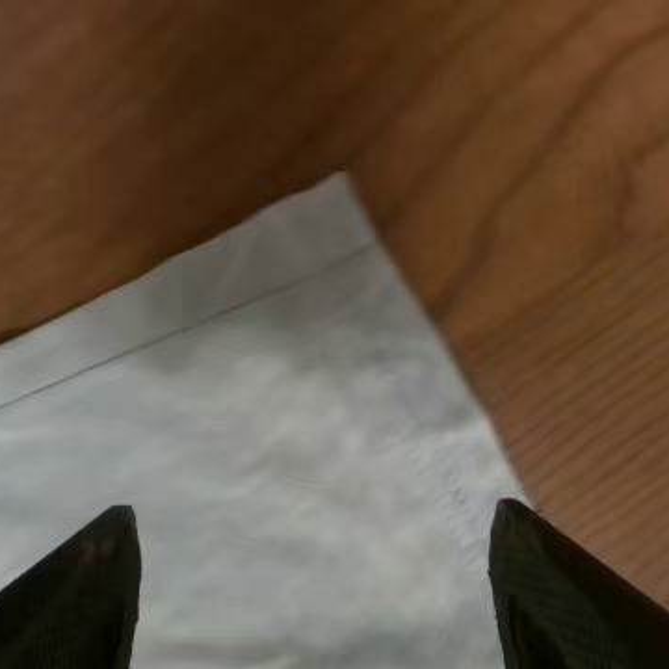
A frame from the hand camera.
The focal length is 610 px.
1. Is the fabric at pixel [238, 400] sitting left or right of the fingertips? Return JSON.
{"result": "left"}
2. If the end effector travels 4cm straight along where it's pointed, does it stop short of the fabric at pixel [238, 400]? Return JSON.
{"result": true}
